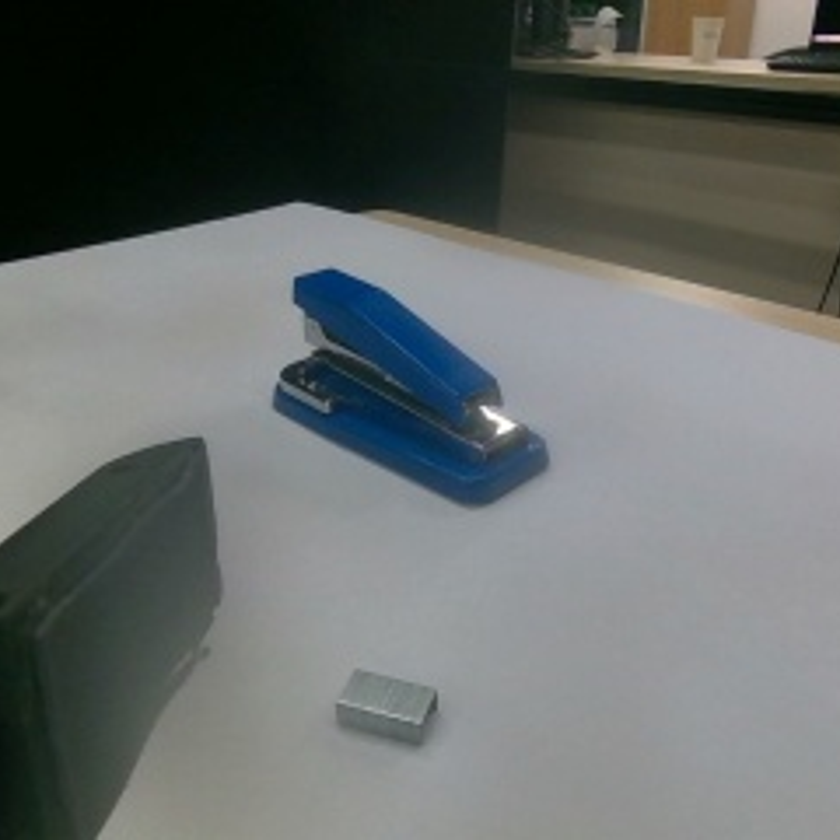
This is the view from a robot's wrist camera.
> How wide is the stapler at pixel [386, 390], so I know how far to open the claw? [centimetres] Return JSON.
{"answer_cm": 5.9}
